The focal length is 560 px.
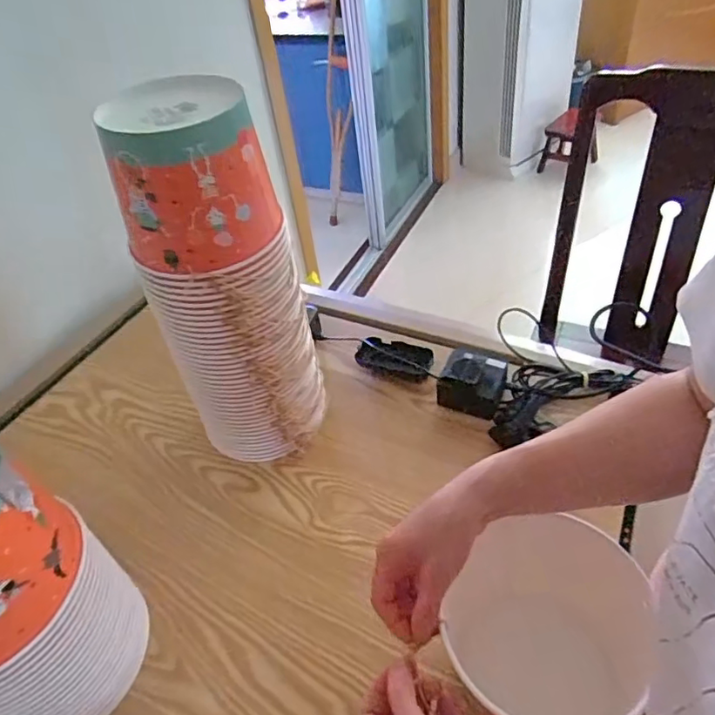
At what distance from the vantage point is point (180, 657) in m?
0.58

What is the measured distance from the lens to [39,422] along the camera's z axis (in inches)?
32.23

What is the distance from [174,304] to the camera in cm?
54.6

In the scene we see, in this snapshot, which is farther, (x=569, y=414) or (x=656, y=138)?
(x=656, y=138)

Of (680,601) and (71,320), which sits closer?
(680,601)

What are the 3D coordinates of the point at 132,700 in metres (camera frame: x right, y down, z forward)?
(-0.212, 0.321, 0.558)

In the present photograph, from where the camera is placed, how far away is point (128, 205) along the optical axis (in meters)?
0.49

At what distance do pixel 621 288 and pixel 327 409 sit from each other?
0.80 m

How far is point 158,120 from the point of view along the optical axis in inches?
18.82

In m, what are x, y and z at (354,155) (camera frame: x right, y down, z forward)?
(-0.011, -0.883, 2.379)

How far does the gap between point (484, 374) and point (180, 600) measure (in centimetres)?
44.2

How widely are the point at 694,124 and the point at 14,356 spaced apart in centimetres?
123.5

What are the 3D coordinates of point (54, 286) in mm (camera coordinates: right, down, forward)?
(-429, -101, 790)

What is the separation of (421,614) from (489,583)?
0.17m

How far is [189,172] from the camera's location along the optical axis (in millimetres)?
454

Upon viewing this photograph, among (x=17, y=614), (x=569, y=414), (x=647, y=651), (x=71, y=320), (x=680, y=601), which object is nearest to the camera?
(x=680, y=601)

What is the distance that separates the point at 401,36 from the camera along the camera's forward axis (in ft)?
6.60

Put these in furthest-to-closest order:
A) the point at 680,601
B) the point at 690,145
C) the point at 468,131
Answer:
the point at 468,131, the point at 690,145, the point at 680,601

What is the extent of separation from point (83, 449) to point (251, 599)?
0.33 metres

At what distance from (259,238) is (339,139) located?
1977mm

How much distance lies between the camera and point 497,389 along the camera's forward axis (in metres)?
0.74

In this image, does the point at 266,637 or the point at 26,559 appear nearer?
the point at 26,559

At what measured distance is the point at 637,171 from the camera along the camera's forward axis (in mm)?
2302
